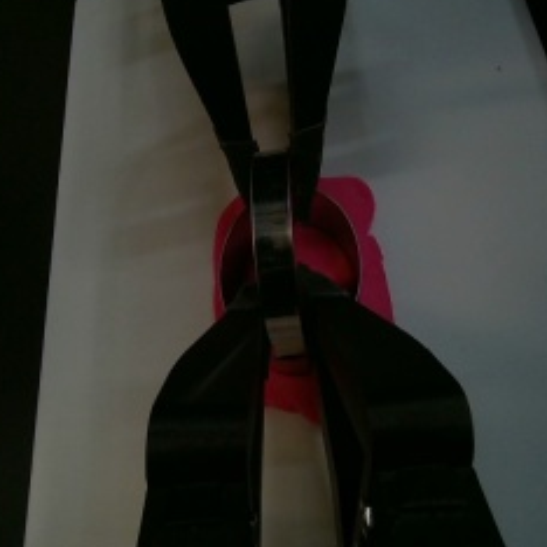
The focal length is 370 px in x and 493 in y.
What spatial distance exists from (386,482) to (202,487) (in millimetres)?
36

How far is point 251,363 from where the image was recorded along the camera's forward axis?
0.297ft

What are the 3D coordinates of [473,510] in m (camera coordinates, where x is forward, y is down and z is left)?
(0.067, 0.032, -0.036)

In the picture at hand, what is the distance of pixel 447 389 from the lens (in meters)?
0.08

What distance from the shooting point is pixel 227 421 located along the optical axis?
7.2 centimetres

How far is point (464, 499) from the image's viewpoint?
6.9 centimetres

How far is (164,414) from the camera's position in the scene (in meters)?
0.07

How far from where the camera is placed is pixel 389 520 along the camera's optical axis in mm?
67

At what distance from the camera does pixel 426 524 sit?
2.59 inches

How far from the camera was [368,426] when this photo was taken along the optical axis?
0.07 meters

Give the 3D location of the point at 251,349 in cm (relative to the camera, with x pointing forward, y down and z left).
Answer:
(9.6, 1.5, 0.6)

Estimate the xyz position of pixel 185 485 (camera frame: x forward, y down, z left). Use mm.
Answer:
(71, 31, 17)

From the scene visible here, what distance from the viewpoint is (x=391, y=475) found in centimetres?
7.2
